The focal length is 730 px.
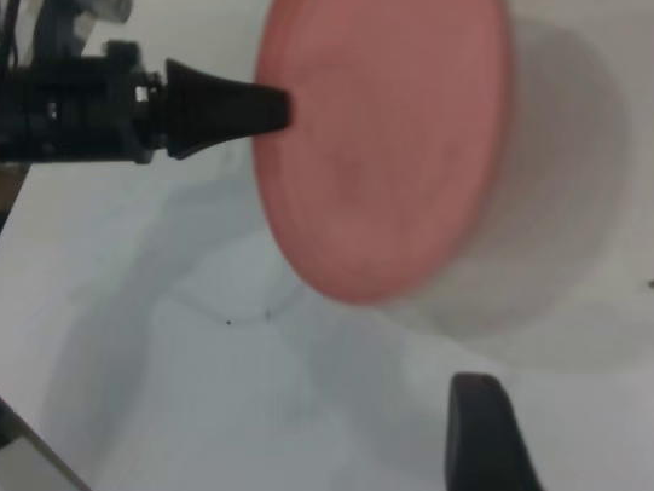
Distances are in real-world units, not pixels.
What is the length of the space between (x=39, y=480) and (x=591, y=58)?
20.47 inches

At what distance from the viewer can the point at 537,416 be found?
359 millimetres

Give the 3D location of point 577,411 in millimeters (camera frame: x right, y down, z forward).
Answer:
(117, 78, 349)

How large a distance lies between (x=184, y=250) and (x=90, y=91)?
22.8cm

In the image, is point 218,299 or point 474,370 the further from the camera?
point 218,299

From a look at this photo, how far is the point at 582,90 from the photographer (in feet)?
1.338

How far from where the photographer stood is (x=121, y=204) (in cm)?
67.5

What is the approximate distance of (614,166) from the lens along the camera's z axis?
1.245 feet

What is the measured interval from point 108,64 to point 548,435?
0.285 m

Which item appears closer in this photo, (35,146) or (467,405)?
(467,405)

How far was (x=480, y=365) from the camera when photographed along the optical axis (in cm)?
38.8

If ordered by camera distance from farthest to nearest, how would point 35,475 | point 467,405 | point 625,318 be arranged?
point 35,475
point 625,318
point 467,405

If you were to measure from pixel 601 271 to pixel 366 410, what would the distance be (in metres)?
0.151

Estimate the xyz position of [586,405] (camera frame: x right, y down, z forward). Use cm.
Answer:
(12.1, 7.5, 34.7)

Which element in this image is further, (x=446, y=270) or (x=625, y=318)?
(x=446, y=270)

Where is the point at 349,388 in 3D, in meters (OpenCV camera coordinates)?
(0.014, 0.085, 0.437)

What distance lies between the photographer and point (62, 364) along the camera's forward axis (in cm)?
64.8

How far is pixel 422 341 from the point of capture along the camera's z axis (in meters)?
0.416

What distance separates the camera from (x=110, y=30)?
2.647ft

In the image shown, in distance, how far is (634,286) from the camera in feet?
1.157

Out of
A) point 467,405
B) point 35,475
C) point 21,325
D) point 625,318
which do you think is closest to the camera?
point 467,405

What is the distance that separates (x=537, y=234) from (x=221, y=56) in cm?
36.0

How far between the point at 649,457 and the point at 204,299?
0.331 meters
